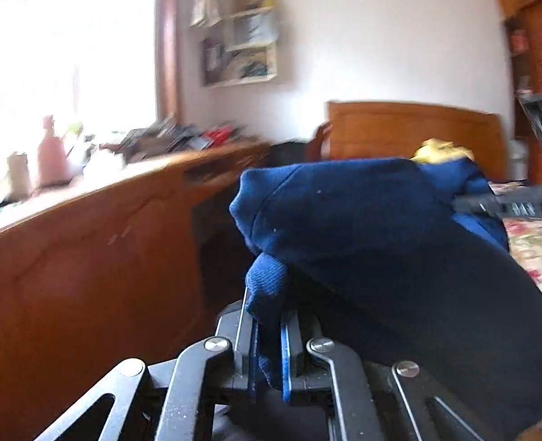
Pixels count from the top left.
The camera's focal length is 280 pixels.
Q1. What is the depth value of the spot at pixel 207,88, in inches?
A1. 73

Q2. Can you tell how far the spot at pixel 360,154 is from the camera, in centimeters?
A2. 182

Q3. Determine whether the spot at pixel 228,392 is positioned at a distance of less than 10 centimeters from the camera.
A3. yes

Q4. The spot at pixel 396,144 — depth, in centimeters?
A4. 175

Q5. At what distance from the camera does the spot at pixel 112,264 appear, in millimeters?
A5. 626

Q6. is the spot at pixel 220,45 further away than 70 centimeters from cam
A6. yes

